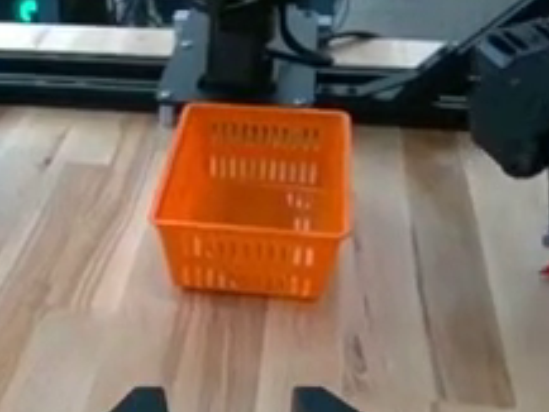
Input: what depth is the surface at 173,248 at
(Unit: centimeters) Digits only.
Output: 47.2
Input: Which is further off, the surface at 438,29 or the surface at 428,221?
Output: surface at 438,29
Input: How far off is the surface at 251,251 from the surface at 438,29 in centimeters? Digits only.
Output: 276.3
